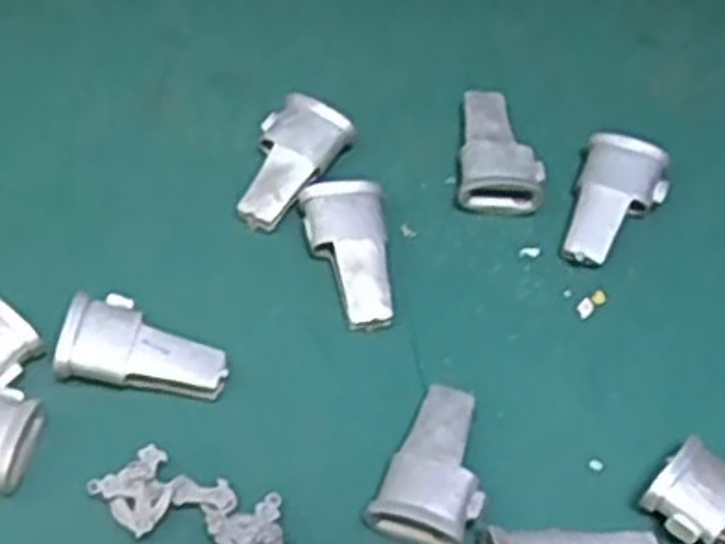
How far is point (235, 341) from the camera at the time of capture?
1.400ft

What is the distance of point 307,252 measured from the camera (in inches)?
17.74

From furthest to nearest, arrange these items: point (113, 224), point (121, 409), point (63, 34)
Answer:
1. point (63, 34)
2. point (113, 224)
3. point (121, 409)

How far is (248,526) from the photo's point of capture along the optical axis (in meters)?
0.379

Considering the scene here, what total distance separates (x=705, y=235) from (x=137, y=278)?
245 millimetres

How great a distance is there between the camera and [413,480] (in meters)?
0.385

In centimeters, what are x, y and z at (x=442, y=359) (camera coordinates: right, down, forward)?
(3.2, 3.5, 43.3)

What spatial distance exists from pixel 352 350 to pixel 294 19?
187 mm

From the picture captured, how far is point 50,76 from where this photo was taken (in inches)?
19.34

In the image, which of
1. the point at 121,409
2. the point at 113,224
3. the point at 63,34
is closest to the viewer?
the point at 121,409

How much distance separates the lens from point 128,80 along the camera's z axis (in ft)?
1.623

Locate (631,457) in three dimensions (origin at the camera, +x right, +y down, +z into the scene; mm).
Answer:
(103, 71, 420)

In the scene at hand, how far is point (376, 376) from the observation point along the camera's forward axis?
424 mm

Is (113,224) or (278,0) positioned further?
(278,0)

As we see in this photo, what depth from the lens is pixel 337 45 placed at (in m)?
0.521

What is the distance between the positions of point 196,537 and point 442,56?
0.875ft

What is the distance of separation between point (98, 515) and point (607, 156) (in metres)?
0.267

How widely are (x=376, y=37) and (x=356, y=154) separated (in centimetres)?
7.6

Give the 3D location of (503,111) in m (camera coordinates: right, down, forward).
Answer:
(0.064, -0.073, 0.495)

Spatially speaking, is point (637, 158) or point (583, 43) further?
point (583, 43)

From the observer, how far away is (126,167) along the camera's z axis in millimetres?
469

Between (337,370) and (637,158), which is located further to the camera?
(637,158)

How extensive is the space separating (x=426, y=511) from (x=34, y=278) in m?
0.187
